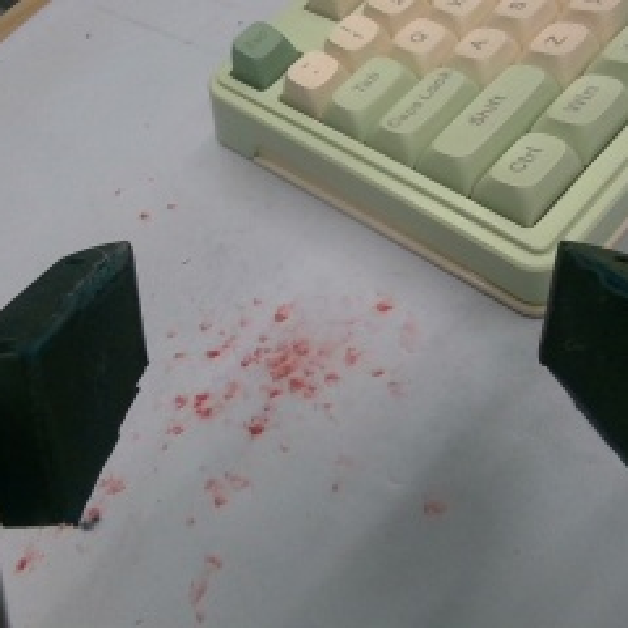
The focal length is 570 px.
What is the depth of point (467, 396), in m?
0.144
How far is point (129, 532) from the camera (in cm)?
15.4
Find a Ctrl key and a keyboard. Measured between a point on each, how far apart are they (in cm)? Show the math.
Ctrl key: pixel (532, 176), depth: about 13.6 cm
Keyboard: pixel (488, 124), depth: about 14.8 cm
Offset across the image: about 1.8 cm
Depth offset = 14.8 - 13.6 = 1.2 cm
Straight-line distance = sqrt(offset across the image^2 + depth offset^2) = sqrt(1.8^2 + 1.2^2) = 2.2 cm
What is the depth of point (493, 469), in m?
0.133
